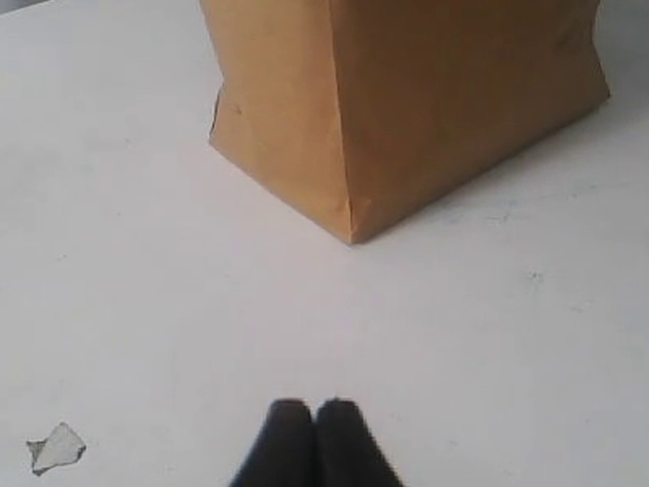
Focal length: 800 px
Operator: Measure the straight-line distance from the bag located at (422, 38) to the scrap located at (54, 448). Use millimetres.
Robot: 235 mm
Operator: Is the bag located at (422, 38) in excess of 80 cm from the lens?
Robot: no
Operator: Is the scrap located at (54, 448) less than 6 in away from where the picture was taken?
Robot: no
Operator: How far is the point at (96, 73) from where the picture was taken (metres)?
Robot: 0.592 m
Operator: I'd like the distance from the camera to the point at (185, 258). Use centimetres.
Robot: 40.5 cm
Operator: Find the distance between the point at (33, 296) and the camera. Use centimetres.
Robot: 38.7 cm
